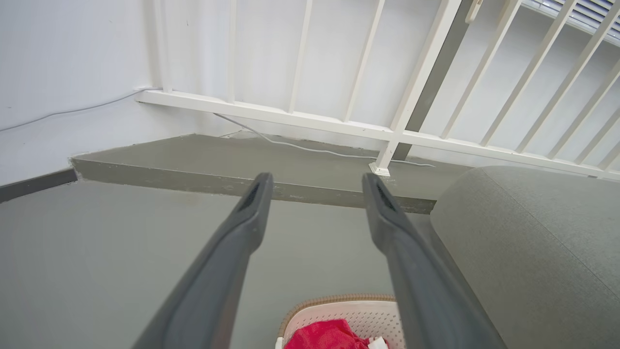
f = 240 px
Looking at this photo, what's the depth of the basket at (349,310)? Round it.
44 cm
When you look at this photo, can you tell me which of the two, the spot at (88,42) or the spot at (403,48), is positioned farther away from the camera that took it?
the spot at (403,48)
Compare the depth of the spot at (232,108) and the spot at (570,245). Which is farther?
the spot at (232,108)
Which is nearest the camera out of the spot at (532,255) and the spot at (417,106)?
the spot at (532,255)
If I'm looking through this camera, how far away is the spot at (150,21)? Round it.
61 cm
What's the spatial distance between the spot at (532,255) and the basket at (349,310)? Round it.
36 cm
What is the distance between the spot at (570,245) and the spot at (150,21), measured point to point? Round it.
106 cm
